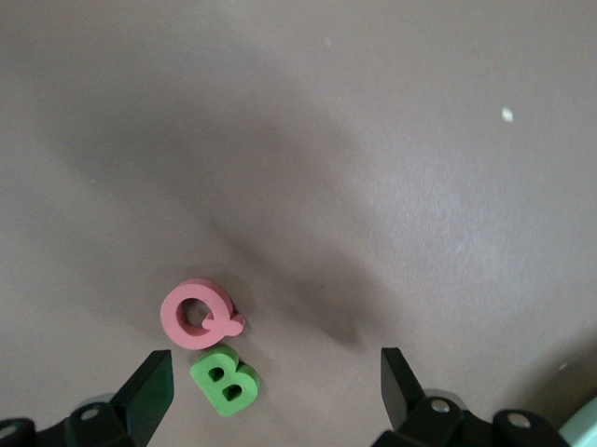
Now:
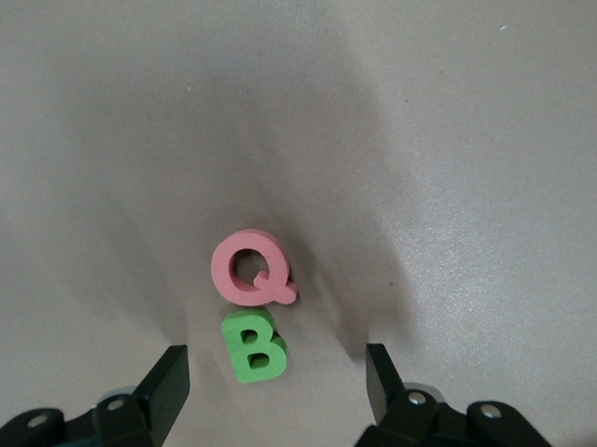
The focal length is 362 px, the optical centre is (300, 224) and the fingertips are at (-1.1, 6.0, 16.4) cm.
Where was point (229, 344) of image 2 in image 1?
[202, 386]
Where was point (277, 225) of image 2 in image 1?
[210, 270]
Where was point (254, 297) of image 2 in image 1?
[207, 338]
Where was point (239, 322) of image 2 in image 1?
[204, 364]
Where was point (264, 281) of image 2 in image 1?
[211, 322]
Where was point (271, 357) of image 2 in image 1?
[242, 385]
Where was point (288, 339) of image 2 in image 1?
[254, 364]
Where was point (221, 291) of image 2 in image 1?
[178, 342]
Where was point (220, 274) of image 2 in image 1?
[172, 328]
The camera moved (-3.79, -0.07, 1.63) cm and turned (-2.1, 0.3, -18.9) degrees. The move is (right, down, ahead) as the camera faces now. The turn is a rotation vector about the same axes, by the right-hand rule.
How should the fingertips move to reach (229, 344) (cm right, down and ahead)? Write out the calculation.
Same point in image 1: (202, 386)
Lens distortion: small
With the camera's turn undone = (202, 386) rotated by (2.1, -0.3, 18.9) degrees = (157, 331)
Shift in x = 157 - 229 = -72 px
Pixels from centre = 157 - 300 = -143 px
Depth = (focal length * move right - pixels from centre * move ahead) / shift = (362 * (-3.79) - (-143) * 1.63) / (-72) = (-1371.98 - (-233.09)) / (-72) = -1138.89 / (-72) = 15.8 cm
Right of the camera = (x - centre x) * depth / focal length = (229 - 300) * 15.8 / 362 = -3.1 cm
Down from the camera = (y - centre y) * depth / focal length = (344 - 224) * 15.8 / 362 = 5.2 cm
From the fingertips = (right, down, depth) - fingertips = (-3.1, 5.2, 15.8) - (-1.1, 6.0, 16.4) = (-2.0, -0.8, -0.6) cm
Between the fingers? maybe
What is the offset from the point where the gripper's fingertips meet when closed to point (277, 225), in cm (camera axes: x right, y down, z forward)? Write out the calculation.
Same point in image 1: (210, 270)
Lens distortion: small
With the camera's turn undone = (210, 270) rotated by (2.1, -0.3, 18.9) degrees = (200, 225)
Shift in x = 200 - 277 = -77 px
Pixels from centre = 200 - 300 = -100 px
Depth = (focal length * move right - pixels from centre * move ahead) / shift = (362 * (-3.79) - (-100) * 1.63) / (-77) = (-1371.98 - (-163)) / (-77) = -1208.98 / (-77) = 15.7 cm
Right of the camera = (x - centre x) * depth / focal length = (277 - 300) * 15.7 / 362 = -1.0 cm
Down from the camera = (y - centre y) * depth / focal length = (225 - 224) * 15.7 / 362 = 0.0 cm
From the fingertips = (right, down, depth) - fingertips = (-1.0, 0.0, 15.7) - (-1.1, 6.0, 16.4) = (0.1, -6.0, -0.7) cm
Between the fingers? no
